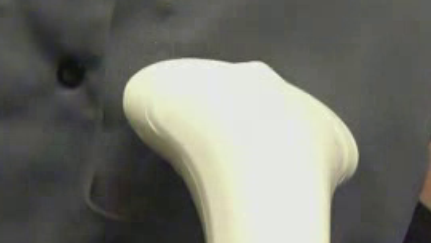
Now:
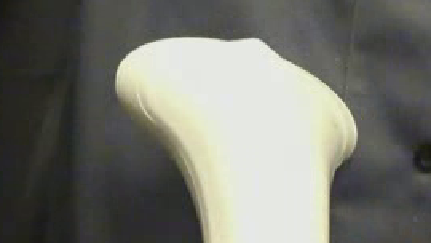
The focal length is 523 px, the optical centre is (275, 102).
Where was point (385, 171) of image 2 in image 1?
[30, 87]
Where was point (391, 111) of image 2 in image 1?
[34, 25]
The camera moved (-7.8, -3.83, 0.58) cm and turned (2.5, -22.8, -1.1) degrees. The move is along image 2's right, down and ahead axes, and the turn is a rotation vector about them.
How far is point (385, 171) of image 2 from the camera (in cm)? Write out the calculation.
Same point in image 1: (30, 87)
Lens distortion: too large to triangulate
Estimated depth ≈ 27.0 cm
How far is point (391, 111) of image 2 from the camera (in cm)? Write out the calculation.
Same point in image 1: (34, 25)
Lens distortion: too large to triangulate
Estimated depth ≈ 27.0 cm
